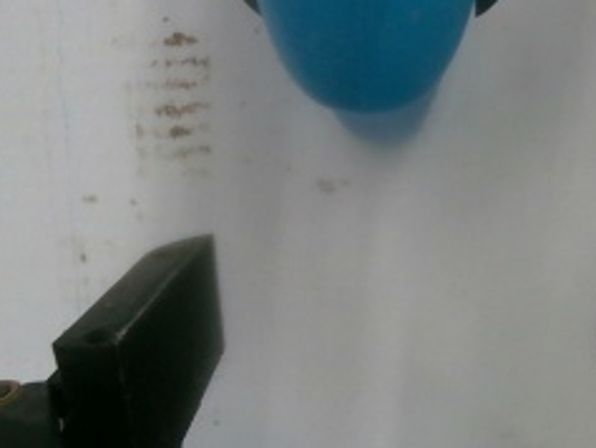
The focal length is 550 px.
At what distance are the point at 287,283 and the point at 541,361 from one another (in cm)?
14.1

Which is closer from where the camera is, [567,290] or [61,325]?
[567,290]

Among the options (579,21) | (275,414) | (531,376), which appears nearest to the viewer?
(579,21)

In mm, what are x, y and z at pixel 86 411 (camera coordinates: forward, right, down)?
(73, -27, 24)

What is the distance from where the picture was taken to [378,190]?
0.912 ft

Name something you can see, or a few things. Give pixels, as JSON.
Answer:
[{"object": "bottle", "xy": [365, 26]}]

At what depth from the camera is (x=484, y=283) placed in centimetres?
27.5

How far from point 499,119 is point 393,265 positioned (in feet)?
0.297

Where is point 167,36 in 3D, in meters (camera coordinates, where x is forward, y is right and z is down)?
(0.286, -0.064, -0.093)

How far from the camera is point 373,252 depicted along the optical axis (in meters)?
0.282

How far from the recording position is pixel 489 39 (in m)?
0.262

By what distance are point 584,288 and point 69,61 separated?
11.39 inches

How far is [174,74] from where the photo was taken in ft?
0.944

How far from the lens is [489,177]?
269 millimetres

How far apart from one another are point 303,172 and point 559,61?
0.452ft

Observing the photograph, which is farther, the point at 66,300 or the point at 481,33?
the point at 66,300

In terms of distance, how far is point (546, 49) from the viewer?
0.258 metres

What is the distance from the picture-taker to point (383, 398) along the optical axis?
289mm
